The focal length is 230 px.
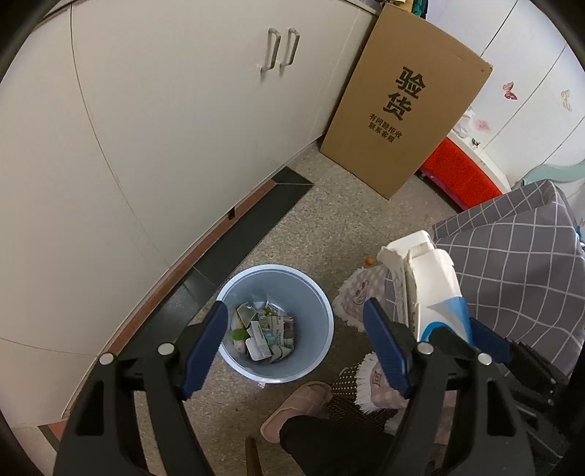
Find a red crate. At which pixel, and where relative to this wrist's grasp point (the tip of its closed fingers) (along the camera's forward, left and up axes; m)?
(457,175), offset (0.878, -0.948, 0.431)

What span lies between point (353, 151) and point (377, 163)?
0.427ft

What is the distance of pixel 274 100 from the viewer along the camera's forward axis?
492 mm

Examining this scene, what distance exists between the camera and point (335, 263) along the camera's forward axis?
81.8 cm

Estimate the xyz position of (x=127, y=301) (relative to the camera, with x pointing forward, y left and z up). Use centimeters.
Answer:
(45.5, 43.6, -14.9)

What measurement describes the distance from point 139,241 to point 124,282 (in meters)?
0.116

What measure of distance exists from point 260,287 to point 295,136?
566 millimetres

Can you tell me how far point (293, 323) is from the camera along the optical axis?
0.632 metres

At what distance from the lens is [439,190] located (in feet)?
4.031

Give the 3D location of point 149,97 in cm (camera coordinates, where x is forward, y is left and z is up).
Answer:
(21.4, 20.1, 20.4)

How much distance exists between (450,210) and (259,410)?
1451 millimetres

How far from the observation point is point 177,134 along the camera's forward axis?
317 mm

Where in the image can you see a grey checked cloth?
(512,263)

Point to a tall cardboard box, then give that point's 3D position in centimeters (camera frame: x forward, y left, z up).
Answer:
(406, 110), at (68.0, -43.6, 52.0)

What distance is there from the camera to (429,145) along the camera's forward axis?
73.5 cm

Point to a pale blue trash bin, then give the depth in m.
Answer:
[315, 293], 0.477 m

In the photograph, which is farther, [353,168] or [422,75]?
[353,168]

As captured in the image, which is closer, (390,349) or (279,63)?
(390,349)

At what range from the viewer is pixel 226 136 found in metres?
0.443

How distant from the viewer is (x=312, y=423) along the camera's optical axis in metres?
0.363

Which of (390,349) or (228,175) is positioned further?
(228,175)
